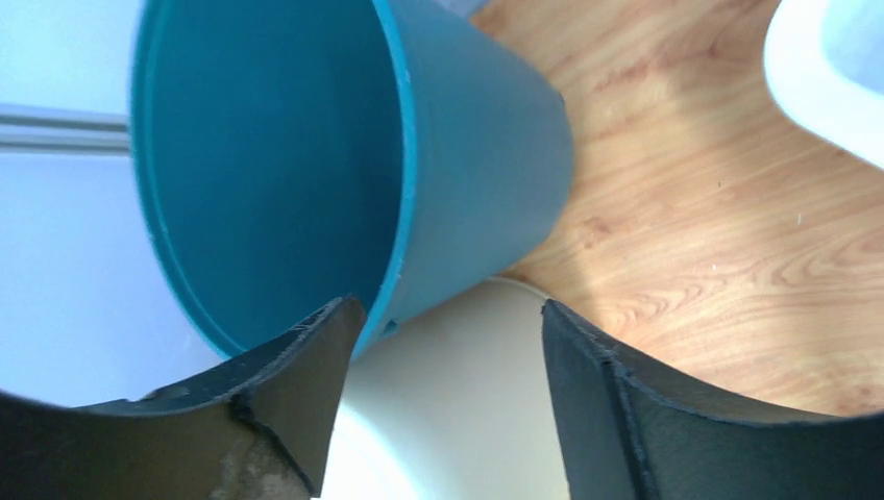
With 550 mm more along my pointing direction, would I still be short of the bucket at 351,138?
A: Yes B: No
B: No
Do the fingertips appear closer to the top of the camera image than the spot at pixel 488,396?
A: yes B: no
A: yes
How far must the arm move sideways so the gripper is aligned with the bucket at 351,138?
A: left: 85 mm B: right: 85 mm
A: left: 85 mm
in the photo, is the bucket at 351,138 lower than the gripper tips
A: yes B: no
B: no
